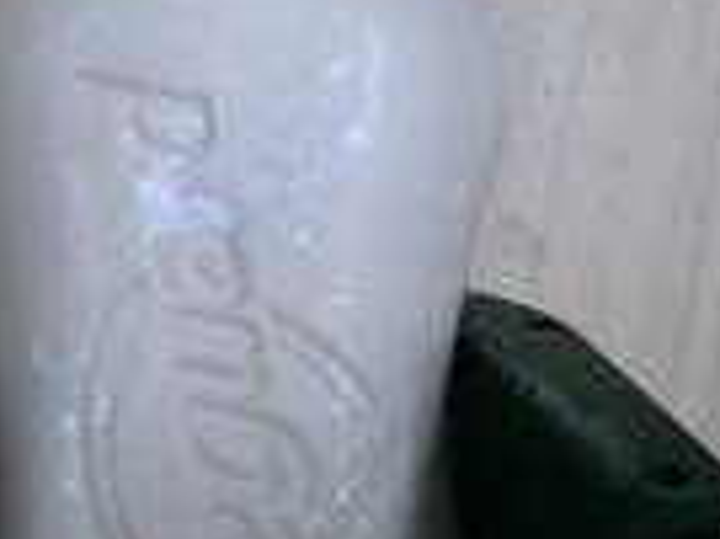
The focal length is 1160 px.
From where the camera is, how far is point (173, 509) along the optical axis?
74 mm

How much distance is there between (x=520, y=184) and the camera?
16.0 cm

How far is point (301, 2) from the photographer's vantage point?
0.083m

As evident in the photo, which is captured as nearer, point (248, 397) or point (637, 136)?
point (248, 397)

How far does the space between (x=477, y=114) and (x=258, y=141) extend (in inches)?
0.70

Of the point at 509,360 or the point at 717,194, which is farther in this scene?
the point at 717,194

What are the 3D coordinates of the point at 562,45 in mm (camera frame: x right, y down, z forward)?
(26, -30, 165)

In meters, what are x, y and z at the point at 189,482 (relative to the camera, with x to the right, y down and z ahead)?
(-0.011, 0.014, 0.075)

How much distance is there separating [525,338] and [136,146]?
0.110 ft

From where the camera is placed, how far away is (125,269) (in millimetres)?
77

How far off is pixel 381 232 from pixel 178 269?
1.4 centimetres

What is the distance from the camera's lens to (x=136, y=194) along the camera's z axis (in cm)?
7.8

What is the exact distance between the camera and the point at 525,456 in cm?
8.2

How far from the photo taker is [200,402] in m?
0.076

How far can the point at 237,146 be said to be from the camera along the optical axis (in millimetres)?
80

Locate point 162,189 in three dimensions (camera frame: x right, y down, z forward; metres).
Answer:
(-0.014, -0.005, 0.078)

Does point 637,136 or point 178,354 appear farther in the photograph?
point 637,136

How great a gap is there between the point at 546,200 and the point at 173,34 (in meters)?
0.089

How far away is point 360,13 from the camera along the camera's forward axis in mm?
84

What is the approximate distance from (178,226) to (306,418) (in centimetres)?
1.5
